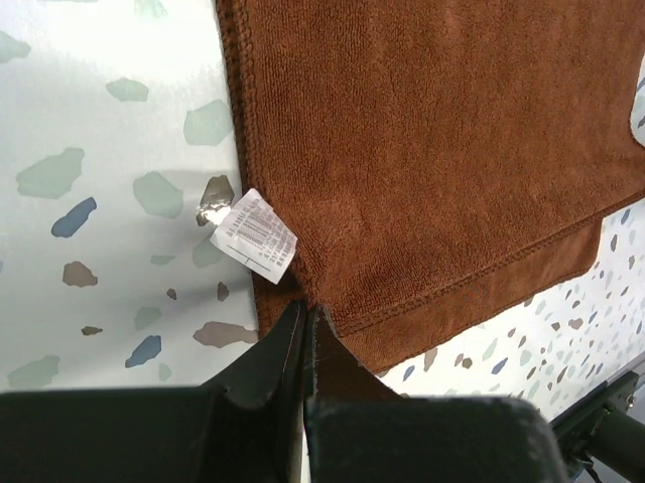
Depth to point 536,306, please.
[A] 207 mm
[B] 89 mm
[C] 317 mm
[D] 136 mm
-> C
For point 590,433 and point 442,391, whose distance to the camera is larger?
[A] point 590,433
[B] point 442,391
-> A
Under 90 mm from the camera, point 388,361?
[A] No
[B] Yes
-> A
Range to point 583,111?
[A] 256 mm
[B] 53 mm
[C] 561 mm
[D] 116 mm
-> A
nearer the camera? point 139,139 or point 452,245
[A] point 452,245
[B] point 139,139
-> B
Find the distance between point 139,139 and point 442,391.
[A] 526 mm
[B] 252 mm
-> B
